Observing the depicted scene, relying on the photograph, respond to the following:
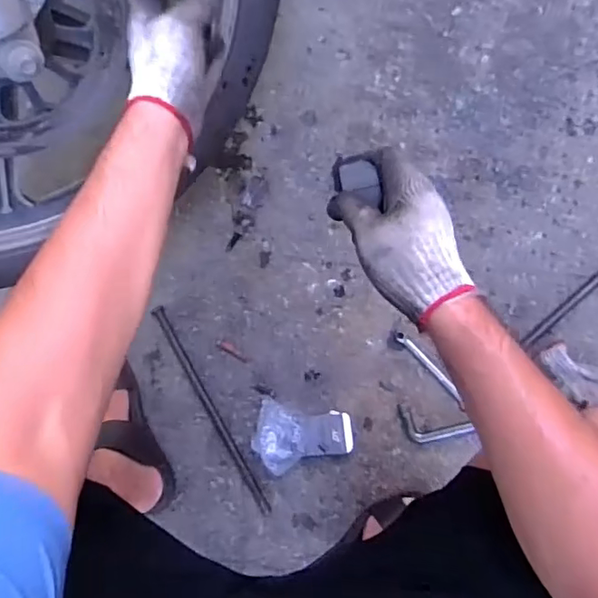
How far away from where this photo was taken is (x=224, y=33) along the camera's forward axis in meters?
0.578

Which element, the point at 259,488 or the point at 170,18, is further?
the point at 259,488

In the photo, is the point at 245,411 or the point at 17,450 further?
the point at 245,411

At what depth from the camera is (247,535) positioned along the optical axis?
0.815 meters

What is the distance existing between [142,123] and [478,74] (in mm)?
519

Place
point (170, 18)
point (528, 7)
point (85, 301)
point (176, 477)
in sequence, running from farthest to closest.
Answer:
1. point (176, 477)
2. point (528, 7)
3. point (170, 18)
4. point (85, 301)

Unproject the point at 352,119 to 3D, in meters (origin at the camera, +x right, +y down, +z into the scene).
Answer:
(0.076, -0.253, 0.756)

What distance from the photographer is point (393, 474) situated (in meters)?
0.769

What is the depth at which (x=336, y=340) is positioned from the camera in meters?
0.770

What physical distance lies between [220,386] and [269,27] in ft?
1.598

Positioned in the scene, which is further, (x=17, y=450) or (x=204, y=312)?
(x=204, y=312)

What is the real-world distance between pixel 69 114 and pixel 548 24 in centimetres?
61.4

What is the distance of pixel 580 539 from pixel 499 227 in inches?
18.70

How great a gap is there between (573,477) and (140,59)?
422 millimetres

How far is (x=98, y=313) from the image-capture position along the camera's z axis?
33.9 centimetres

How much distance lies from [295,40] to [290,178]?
0.631 feet

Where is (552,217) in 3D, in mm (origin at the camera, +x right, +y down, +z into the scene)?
(339, -110, 721)

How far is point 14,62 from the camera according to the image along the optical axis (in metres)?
0.393

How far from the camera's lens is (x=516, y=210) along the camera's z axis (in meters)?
0.726

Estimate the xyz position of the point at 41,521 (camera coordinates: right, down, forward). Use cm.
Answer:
(-12.7, 10.9, 26.4)

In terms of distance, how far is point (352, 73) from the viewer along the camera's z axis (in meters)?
0.750

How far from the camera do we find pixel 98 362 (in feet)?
1.107

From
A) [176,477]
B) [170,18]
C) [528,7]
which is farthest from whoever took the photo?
[176,477]
